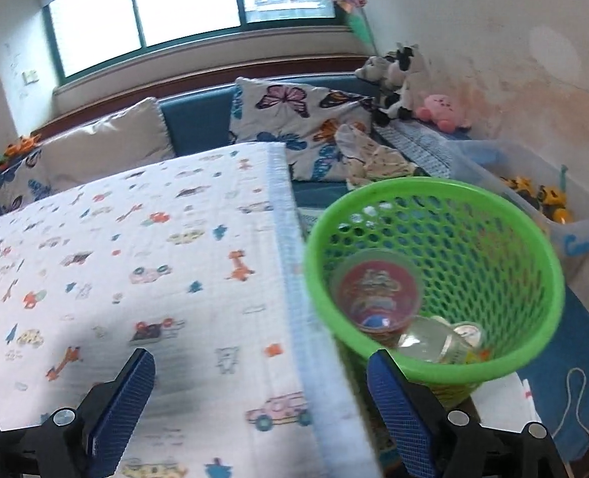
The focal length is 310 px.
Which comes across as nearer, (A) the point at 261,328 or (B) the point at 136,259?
(A) the point at 261,328

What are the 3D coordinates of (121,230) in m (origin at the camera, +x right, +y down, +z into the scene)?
(-0.255, -0.017, 0.415)

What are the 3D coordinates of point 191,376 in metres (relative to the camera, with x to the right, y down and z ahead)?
(-0.081, 0.109, 0.222)

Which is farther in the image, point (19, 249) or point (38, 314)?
point (19, 249)

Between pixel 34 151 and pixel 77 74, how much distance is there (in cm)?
95.2

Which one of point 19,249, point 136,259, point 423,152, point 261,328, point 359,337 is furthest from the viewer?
point 423,152

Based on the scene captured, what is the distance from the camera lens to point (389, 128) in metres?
1.227

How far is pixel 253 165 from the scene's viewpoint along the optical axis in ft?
1.813

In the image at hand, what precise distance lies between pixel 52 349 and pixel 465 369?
1.239 feet

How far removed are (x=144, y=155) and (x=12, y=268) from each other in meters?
0.884

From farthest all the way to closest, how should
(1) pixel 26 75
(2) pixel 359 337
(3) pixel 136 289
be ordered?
1. (1) pixel 26 75
2. (3) pixel 136 289
3. (2) pixel 359 337

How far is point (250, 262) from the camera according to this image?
332 millimetres

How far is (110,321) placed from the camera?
271mm

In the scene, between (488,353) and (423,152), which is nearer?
(488,353)

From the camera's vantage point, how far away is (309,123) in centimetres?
119.9

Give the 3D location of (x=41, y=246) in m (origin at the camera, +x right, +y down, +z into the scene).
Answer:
(-0.437, 0.001, 0.413)

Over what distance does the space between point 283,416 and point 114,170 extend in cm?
124.2

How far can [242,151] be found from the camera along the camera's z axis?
62.1cm

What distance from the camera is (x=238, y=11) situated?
65.49 inches

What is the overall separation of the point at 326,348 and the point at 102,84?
2.172 m

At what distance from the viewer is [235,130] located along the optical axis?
4.035 ft

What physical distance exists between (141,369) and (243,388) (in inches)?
5.55

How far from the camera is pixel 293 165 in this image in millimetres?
1163
